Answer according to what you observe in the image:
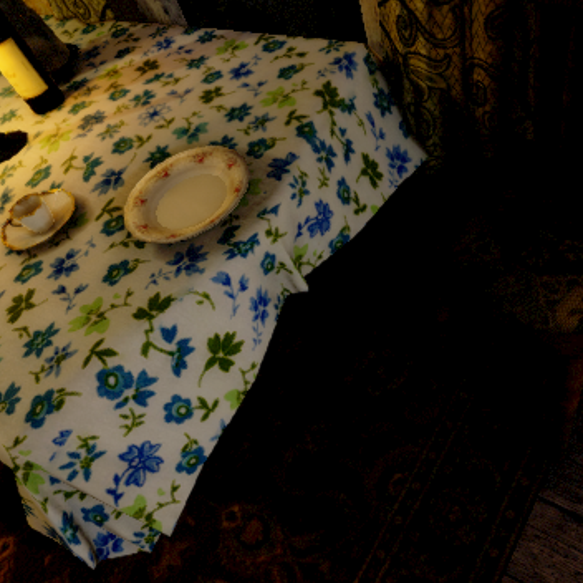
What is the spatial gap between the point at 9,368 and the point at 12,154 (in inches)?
31.5

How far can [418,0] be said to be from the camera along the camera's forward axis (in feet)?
4.05

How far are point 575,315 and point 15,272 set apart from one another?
1.25m

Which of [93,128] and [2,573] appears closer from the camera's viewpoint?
[93,128]

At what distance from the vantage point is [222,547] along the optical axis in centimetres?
161

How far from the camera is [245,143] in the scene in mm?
1318

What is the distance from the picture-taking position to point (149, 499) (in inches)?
43.2

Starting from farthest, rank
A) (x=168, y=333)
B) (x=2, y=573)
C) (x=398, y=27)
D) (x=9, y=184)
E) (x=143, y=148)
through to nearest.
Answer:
1. (x=2, y=573)
2. (x=9, y=184)
3. (x=143, y=148)
4. (x=398, y=27)
5. (x=168, y=333)

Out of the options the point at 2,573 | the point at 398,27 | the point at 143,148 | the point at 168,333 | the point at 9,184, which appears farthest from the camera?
the point at 2,573

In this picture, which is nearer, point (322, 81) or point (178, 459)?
point (178, 459)

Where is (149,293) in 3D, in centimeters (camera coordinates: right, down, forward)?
(-28, 1, 110)

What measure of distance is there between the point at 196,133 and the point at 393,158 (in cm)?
54

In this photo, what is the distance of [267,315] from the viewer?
1.22 m

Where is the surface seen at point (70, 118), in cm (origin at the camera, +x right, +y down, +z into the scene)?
(-65, -50, 167)

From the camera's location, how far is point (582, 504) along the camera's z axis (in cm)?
136

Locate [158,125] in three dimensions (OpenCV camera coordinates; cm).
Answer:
(-35, -44, 150)

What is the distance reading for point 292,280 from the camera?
124cm

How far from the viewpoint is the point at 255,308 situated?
3.85ft

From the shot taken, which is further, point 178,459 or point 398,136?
point 398,136

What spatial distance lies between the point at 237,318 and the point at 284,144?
0.43 metres

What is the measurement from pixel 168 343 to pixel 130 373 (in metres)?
0.09

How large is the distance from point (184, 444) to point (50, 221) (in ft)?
2.09

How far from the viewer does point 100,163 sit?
1.47 metres
